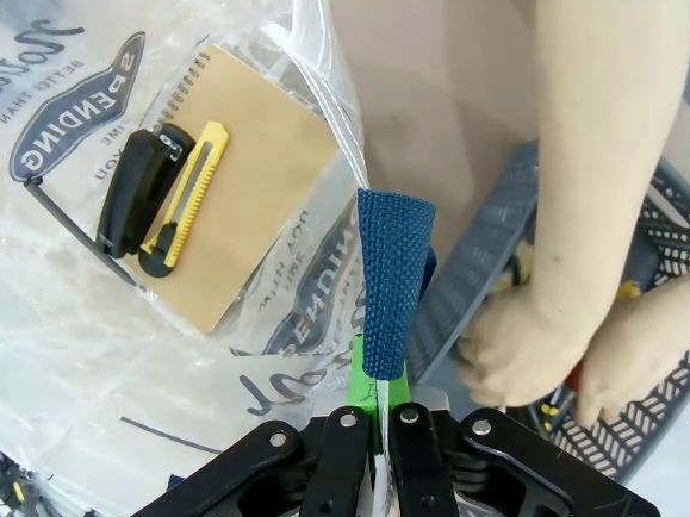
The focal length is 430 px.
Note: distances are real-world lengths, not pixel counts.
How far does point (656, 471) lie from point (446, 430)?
21.63 inches

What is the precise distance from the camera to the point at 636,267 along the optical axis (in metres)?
0.374

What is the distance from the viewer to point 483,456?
0.288 ft

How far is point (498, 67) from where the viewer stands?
0.360m

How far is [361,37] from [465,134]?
5.04 inches

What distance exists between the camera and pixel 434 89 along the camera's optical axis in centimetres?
36.2

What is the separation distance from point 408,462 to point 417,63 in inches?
14.01

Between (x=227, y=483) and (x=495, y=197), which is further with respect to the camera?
(x=495, y=197)

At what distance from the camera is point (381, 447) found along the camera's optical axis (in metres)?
0.100

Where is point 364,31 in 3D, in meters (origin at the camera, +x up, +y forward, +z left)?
(0.205, 0.355, -0.018)

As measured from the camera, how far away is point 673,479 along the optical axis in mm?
415

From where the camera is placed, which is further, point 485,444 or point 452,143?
point 452,143

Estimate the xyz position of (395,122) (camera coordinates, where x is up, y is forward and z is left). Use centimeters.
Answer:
(12.0, 36.5, -4.4)

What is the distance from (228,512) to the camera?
0.255 ft

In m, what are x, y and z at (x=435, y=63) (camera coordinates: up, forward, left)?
(0.177, 0.359, -0.082)

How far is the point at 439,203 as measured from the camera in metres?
0.374

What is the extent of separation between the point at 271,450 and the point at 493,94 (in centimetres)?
36.9

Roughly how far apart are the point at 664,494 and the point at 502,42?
2.016 ft

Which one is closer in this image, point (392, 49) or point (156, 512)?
point (156, 512)

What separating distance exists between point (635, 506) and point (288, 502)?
0.078 m

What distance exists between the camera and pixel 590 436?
340mm
